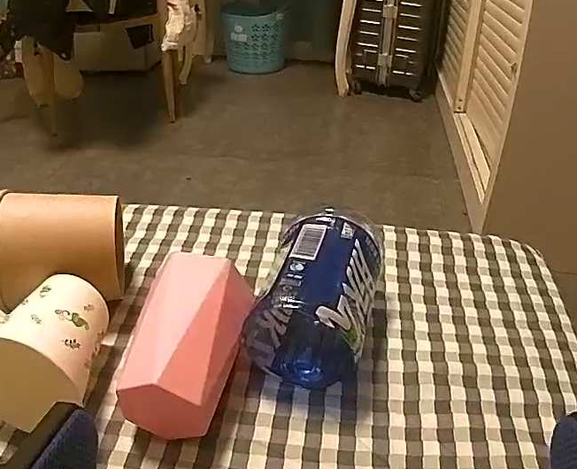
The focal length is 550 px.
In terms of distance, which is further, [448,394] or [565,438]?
[448,394]

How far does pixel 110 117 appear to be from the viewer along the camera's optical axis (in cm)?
201.1

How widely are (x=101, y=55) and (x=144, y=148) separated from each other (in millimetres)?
802

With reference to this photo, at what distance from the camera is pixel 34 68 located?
180.9 centimetres

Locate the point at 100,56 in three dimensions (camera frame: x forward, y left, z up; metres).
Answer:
(2.287, 0.859, 0.808)

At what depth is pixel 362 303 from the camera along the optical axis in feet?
1.031

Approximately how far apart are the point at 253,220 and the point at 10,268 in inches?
8.29

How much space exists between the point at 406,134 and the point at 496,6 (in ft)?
2.018

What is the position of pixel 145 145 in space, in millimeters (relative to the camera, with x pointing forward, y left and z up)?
(1802, 488, 303)

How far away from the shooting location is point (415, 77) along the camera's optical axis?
217.9cm

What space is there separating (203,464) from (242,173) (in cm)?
142.0

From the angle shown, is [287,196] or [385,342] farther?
[287,196]

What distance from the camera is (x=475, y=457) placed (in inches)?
10.75

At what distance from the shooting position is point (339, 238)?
33.7cm

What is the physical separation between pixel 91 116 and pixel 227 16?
0.789m

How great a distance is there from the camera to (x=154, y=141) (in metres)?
1.834

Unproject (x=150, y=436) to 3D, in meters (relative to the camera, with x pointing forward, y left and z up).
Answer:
(0.285, 0.079, -0.112)

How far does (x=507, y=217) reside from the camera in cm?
120.1

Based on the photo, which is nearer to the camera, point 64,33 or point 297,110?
point 64,33

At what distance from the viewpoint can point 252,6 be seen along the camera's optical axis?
2.399 meters

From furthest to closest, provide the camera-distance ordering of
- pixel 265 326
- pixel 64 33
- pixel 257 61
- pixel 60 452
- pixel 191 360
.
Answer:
pixel 257 61, pixel 64 33, pixel 265 326, pixel 191 360, pixel 60 452

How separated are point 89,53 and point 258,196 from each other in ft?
4.307

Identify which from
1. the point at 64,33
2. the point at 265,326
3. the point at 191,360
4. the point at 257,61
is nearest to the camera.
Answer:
the point at 191,360
